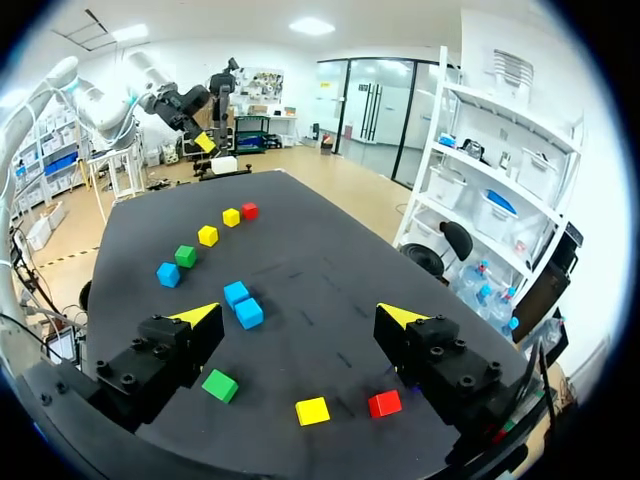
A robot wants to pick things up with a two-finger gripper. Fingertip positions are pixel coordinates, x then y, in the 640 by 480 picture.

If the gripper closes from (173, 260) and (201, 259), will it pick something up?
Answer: Yes

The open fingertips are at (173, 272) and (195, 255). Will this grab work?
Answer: No

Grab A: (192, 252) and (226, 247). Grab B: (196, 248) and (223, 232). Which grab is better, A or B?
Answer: B

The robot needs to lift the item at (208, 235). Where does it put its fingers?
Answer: [[193, 241], [224, 237]]

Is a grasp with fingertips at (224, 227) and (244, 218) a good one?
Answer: Yes

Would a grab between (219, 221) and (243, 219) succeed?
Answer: Yes

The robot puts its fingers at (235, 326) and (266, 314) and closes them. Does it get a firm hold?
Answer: Yes

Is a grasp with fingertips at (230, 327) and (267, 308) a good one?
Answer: Yes

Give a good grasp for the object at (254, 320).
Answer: [[233, 325], [264, 310]]

